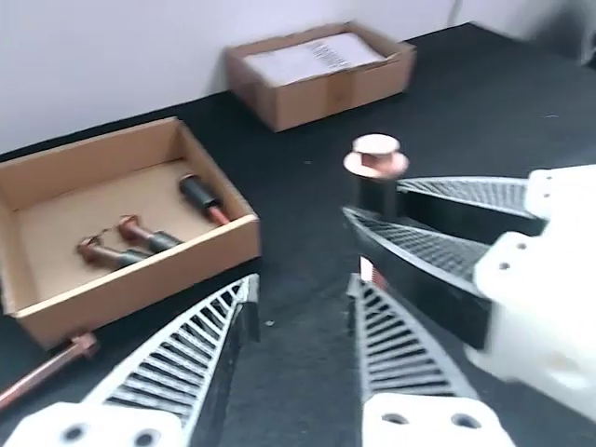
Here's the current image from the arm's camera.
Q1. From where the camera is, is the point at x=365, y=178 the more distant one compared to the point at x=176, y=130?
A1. no

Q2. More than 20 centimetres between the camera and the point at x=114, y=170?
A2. yes

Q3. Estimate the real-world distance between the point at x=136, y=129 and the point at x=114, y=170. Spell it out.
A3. four centimetres

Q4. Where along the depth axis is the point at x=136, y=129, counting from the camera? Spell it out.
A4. thirty-six centimetres

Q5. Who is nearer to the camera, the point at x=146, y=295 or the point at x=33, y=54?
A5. the point at x=146, y=295

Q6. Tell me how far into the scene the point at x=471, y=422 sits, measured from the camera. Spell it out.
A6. eight centimetres

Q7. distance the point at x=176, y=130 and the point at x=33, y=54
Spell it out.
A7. fourteen centimetres

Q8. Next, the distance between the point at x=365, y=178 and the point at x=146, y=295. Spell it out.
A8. nineteen centimetres

